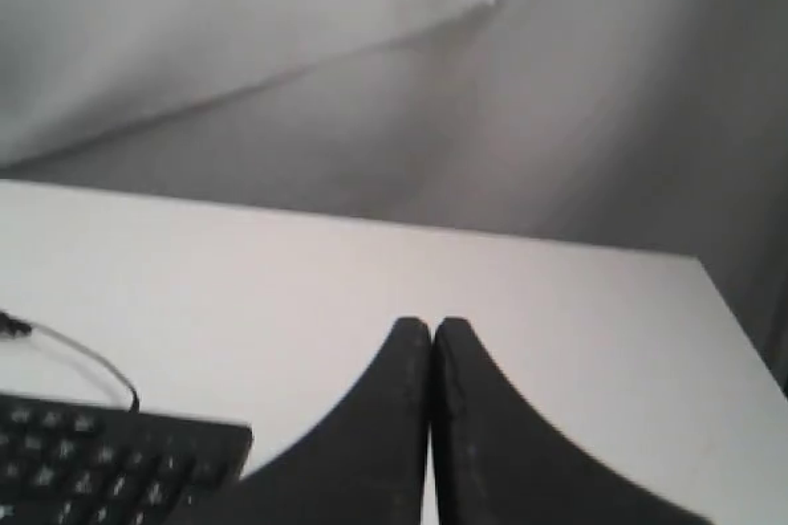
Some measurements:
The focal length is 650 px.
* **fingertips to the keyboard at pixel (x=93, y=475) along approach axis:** 0.191 metres
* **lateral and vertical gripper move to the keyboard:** 0.181 metres to the left / 0.186 metres down
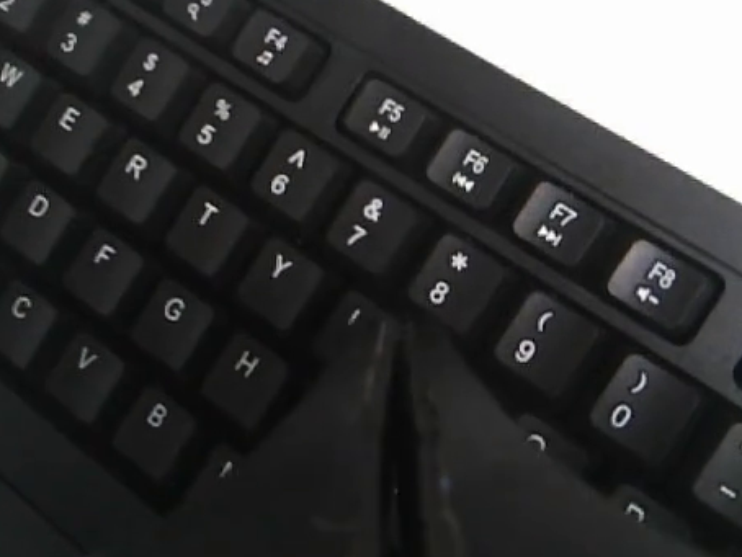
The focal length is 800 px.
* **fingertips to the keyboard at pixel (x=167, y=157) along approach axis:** 0.059 metres
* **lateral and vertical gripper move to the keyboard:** 0.046 metres to the left / 0.022 metres up
